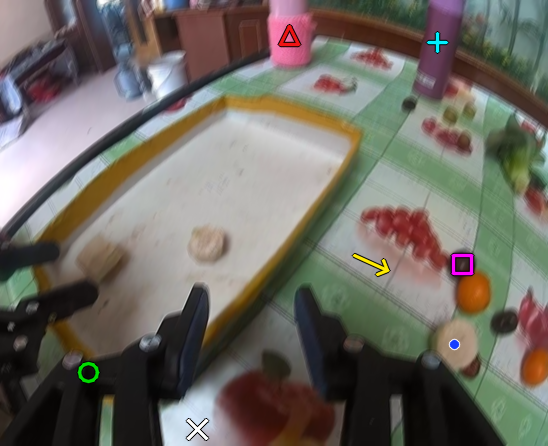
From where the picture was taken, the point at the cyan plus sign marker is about 29.6 centimetres away.
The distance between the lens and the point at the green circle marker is 5.9 centimetres.
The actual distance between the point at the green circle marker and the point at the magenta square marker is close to 24.6 centimetres.
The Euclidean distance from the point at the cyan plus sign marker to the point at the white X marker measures 55.4 centimetres.
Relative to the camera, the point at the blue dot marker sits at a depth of 13.3 centimetres.
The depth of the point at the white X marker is 13.2 centimetres.
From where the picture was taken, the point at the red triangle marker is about 37.2 centimetres away.
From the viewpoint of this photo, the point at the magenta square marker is 18.0 centimetres away.
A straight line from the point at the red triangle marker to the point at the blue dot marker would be 46.9 centimetres long.
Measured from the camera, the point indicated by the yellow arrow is 20.0 centimetres away.
